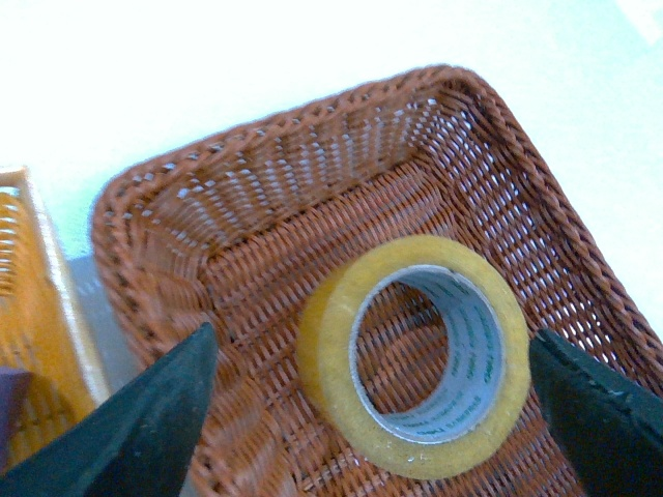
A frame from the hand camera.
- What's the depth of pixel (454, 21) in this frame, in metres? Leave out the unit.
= 0.372
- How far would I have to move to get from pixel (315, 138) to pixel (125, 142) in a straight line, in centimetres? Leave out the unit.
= 12.6
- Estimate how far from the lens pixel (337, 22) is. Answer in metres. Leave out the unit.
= 0.338
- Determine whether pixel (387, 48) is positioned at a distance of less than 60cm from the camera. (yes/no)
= yes
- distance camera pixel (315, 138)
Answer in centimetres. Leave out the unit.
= 22.5
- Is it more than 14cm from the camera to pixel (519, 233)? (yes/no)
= yes
